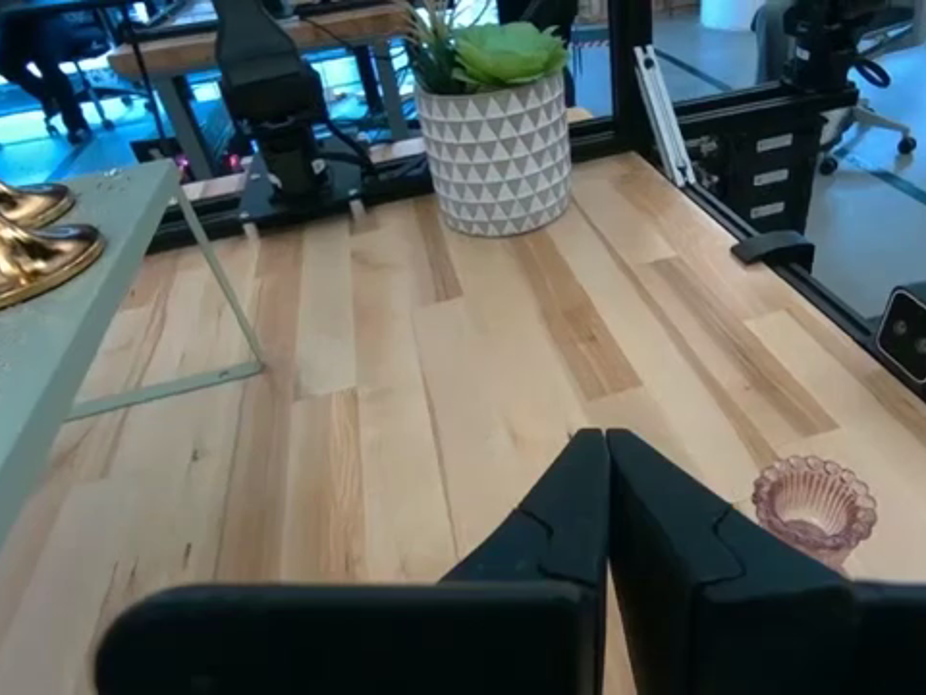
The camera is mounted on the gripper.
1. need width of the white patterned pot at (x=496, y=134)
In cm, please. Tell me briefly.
Roughly 12.4cm.
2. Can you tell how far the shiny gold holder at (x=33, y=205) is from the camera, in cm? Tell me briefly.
Its depth is about 31.0cm.
